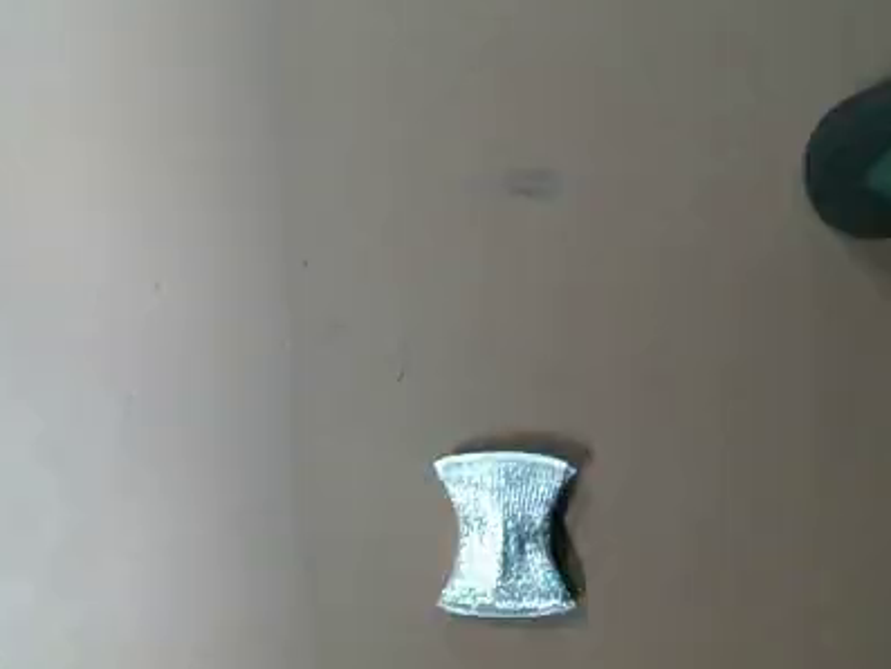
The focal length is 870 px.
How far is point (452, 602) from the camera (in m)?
0.614
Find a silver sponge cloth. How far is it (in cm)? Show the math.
Pixel: (506, 492)
Edges: (506, 452), (506, 618)
Size in the image = 618 - 452 = 166 px
Actual size ≈ 11.7 cm
Distance from the camera = focal length * actual size / size in the image = 870 * 11.7 / 166 = 61.3 cm
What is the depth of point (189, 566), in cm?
62.3
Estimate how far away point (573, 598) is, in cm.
61.3
